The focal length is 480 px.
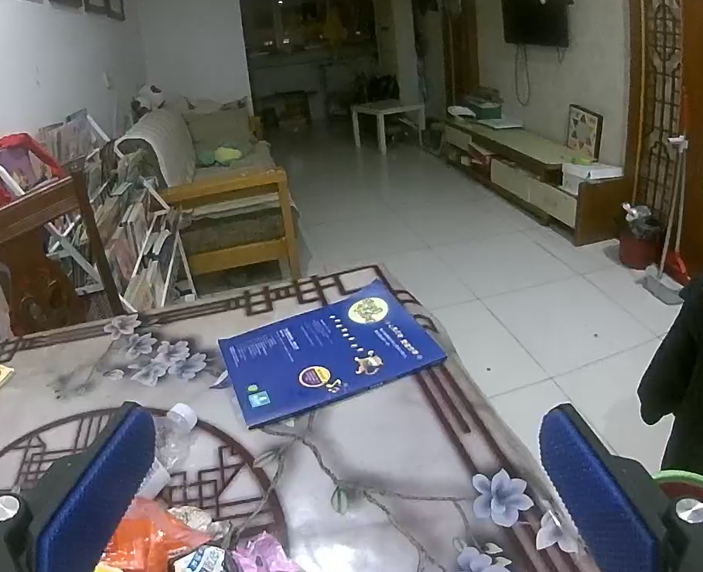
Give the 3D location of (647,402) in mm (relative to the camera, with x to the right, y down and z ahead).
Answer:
(608, 242, 821)

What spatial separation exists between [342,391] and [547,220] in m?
2.523

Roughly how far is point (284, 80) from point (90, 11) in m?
3.641

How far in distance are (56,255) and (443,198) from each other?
103.47 inches

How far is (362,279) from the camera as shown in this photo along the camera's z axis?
77.4cm

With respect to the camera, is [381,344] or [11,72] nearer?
[381,344]

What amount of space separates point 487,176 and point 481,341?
1826 mm

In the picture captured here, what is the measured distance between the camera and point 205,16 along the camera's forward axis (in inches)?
120.11

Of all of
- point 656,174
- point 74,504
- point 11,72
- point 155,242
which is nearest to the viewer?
point 74,504

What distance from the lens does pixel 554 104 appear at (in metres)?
2.878

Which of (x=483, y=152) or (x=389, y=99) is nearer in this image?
(x=483, y=152)

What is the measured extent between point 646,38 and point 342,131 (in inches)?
149.38

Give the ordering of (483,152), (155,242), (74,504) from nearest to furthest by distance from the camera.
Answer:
(74,504)
(155,242)
(483,152)

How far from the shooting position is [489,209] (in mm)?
2963

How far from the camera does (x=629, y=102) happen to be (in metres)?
2.117

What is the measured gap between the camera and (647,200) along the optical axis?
219.3 centimetres

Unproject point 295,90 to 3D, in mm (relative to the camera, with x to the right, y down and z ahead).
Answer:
(-667, -2342, 5376)

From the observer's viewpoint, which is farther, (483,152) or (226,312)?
(483,152)

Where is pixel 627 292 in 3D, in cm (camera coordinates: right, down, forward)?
(130.1, 3.7, 197.9)

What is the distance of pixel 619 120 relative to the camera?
230.5 centimetres

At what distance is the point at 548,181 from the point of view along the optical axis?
2.628 m

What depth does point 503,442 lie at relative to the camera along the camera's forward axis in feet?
1.499

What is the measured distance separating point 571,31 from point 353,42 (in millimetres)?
3289
